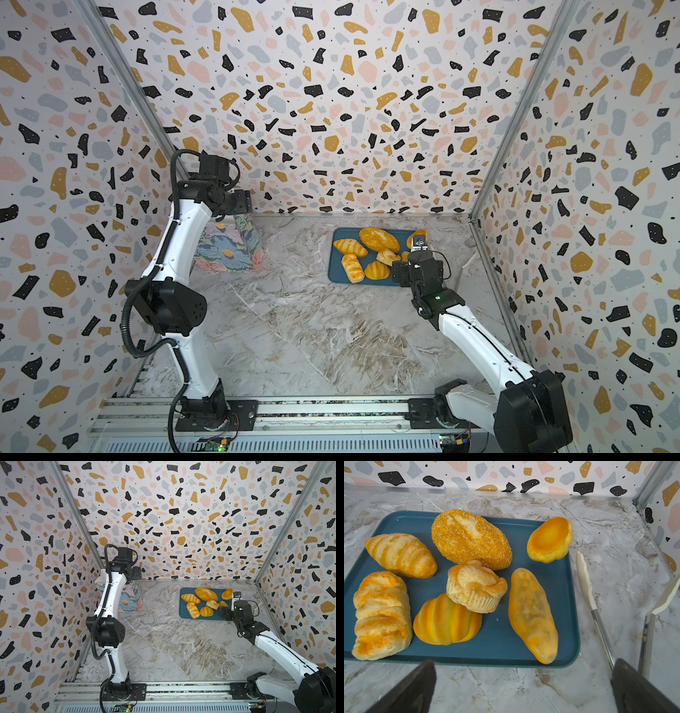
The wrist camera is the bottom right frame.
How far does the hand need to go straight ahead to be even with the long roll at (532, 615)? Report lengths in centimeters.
roughly 13.9 cm
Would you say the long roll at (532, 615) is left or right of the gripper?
right
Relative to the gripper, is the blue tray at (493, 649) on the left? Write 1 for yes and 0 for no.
1
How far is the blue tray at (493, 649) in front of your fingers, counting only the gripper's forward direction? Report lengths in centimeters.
roughly 12.6 cm
